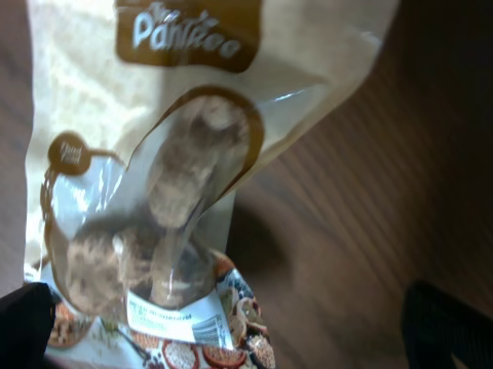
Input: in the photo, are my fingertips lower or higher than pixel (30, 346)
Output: The fingertips are higher in the photo.
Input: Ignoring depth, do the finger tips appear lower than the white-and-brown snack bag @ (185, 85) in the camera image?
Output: Yes.
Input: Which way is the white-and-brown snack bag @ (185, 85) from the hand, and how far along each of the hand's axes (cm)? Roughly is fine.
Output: Left 1 centimetre, up 5 centimetres, forward 7 centimetres.
